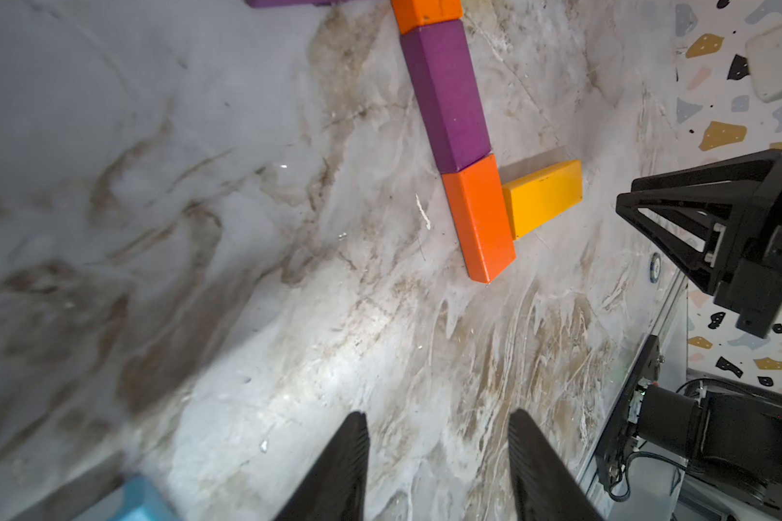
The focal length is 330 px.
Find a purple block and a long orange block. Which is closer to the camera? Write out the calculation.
Purple block: at (434, 45), depth ≈ 14.1 cm
Long orange block: at (472, 186), depth ≈ 16.5 cm
Comparison: 14.1 < 16.5
Closer to the camera: purple block
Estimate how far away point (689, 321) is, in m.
0.63
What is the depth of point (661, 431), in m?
0.37
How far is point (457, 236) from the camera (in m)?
0.18
